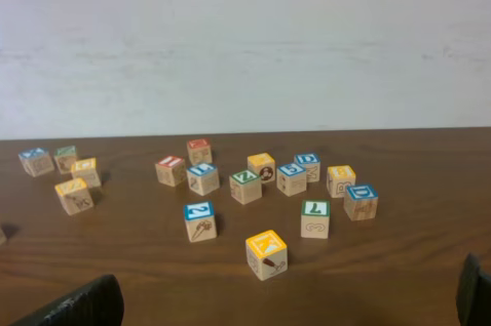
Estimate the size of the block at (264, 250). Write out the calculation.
Actual span: about 4.0 cm
Endpoints: (258, 235), (276, 274)
Span in pixels = sqrt((276 - 258)^2 + (274 - 235)^2) = 43 px
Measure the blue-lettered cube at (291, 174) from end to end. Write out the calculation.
Actual span: about 4.2 cm
Endpoints: (291, 163), (291, 195)
Span in pixels = 195 - 163 = 32 px
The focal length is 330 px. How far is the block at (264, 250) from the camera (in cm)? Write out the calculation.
Distance from the camera = focal length * actual span / span in pixels = 330 * 4.0 / 43 = 30.7 cm
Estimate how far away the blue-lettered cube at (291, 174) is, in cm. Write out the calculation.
Distance from the camera = focal length * actual span / span in pixels = 330 * 4.2 / 32 = 43.3 cm
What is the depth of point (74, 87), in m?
0.560
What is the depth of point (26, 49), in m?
0.526
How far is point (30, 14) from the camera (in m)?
0.502
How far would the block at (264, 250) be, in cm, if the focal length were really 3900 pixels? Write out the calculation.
Distance from the camera = focal length * actual span / span in pixels = 3900 * 4.0 / 43 = 362.8 cm
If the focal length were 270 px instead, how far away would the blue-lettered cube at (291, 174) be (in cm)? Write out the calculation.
Distance from the camera = focal length * actual span / span in pixels = 270 * 4.2 / 32 = 35.4 cm
